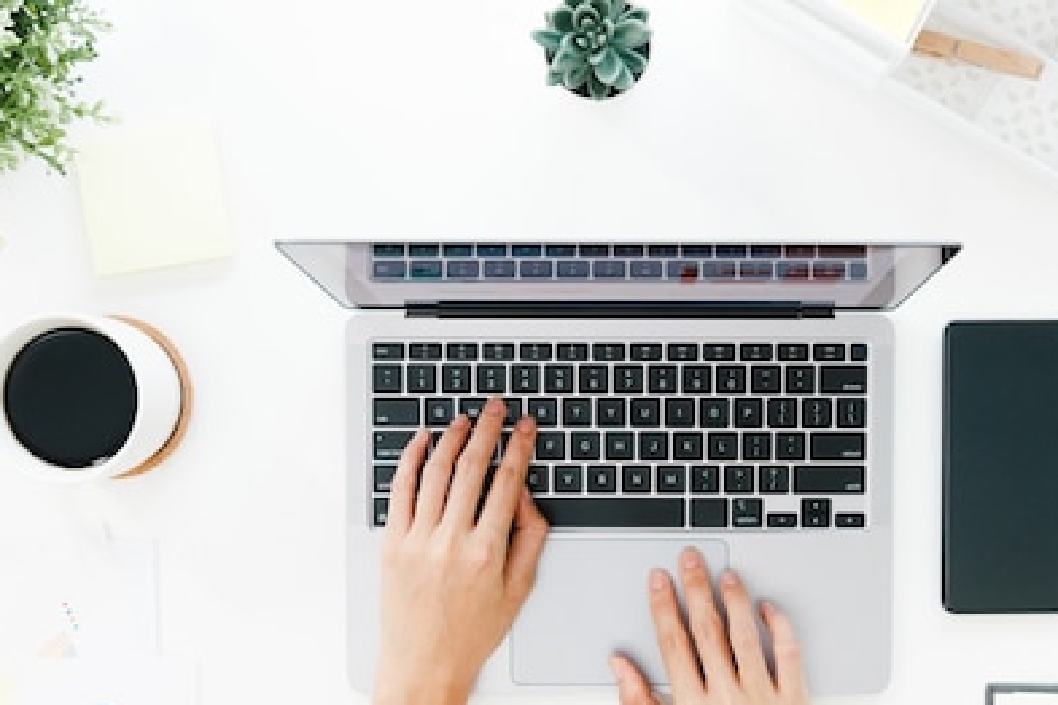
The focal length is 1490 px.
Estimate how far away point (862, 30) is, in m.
0.76
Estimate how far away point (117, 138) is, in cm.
82.7
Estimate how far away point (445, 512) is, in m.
0.81
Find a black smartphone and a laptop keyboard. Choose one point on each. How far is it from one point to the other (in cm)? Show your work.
Black smartphone: pixel (1010, 466), depth ≈ 82.6 cm
Laptop keyboard: pixel (650, 426), depth ≈ 81.1 cm
Gap in the image plane ≈ 20.1 cm
Depth gap = 82.6 − 81.1 = 1.5 cm
Distance = √(gap in the image plane² + depth gap²) = √(20.1² + 1.5²) = 20.2 cm
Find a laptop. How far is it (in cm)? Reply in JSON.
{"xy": [644, 426], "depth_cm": 81.1}
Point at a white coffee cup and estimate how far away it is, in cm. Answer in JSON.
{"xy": [84, 396], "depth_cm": 77.6}
